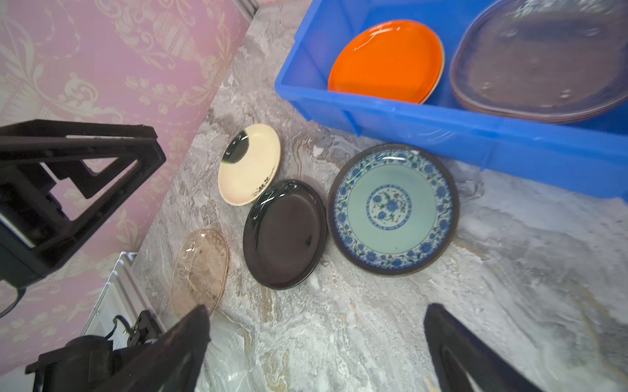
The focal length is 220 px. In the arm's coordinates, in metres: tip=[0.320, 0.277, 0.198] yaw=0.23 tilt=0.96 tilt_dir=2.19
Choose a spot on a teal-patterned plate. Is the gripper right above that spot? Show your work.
Teal-patterned plate: pixel (393, 211)
Spot straight below the gripper: (394, 303)
Error right in the image ≈ 0.012 m
Error up in the image ≈ 0.096 m
Image right, in the arm's axes = (cos(yaw), sin(yaw)) = (cos(0.23), sin(0.23)) = (0.974, 0.228)
Image up, in the arm's axes = (-sin(yaw), cos(yaw)) = (-0.228, 0.974)
Move = error right × image right + error up × image up = 0.012 × (0.974, 0.228) + 0.096 × (-0.228, 0.974) = (-0.010, 0.096) m
New position = tip + move = (0.320, 0.277) + (-0.010, 0.096) = (0.310, 0.373) m
Distance to move = √((-0.010)² + 0.096²) = 0.097 m
Lined up (within 0.02 m)? 0.097 ≥ 0.02, so no
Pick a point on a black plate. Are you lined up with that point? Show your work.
Black plate: pixel (284, 237)
Spot straight below the gripper: (394, 303)
Error right in the image ≈ -0.147 m
Error up in the image ≈ 0.080 m
Image right, in the arm's axes = (cos(yaw), sin(yaw)) = (cos(0.23), sin(0.23)) = (0.974, 0.228)
Image up, in the arm's axes = (-sin(yaw), cos(yaw)) = (-0.228, 0.974)
Move = error right × image right + error up × image up = -0.147 × (0.974, 0.228) + 0.080 × (-0.228, 0.974) = (-0.161, 0.044) m
New position = tip + move = (0.320, 0.277) + (-0.161, 0.044) = (0.159, 0.321) m
Distance to move = √((-0.161)² + 0.044²) = 0.167 m
Lined up (within 0.02 m)? 0.167 ≥ 0.02, so no
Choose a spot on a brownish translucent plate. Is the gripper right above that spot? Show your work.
Brownish translucent plate: pixel (199, 274)
Spot straight below the gripper: (394, 303)
Error right in the image ≈ -0.344 m
Error up in the image ≈ 0.035 m
Image right, in the arm's axes = (cos(yaw), sin(yaw)) = (cos(0.23), sin(0.23)) = (0.974, 0.228)
Image up, in the arm's axes = (-sin(yaw), cos(yaw)) = (-0.228, 0.974)
Move = error right × image right + error up × image up = -0.344 × (0.974, 0.228) + 0.035 × (-0.228, 0.974) = (-0.343, -0.044) m
New position = tip + move = (0.320, 0.277) + (-0.343, -0.044) = (-0.023, 0.233) m
Distance to move = √((-0.343)² + (-0.044)²) = 0.346 m
Lined up (within 0.02 m)? 0.346 ≥ 0.02, so no
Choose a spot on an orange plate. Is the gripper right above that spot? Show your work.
Orange plate: pixel (389, 64)
Spot straight below the gripper: (394, 303)
Error right in the image ≈ 0.036 m (measured parallel to the ground, though from here the point appears left of the landing spot)
Error up in the image ≈ 0.289 m
Image right, in the arm's axes = (cos(yaw), sin(yaw)) = (cos(0.23), sin(0.23)) = (0.974, 0.228)
Image up, in the arm's axes = (-sin(yaw), cos(yaw)) = (-0.228, 0.974)
Move = error right × image right + error up × image up = 0.036 × (0.974, 0.228) + 0.289 × (-0.228, 0.974) = (-0.031, 0.290) m
New position = tip + move = (0.320, 0.277) + (-0.031, 0.290) = (0.289, 0.567) m
Distance to move = √((-0.031)² + 0.290²) = 0.292 m
Lined up (within 0.02 m)? 0.292 ≥ 0.02, so no
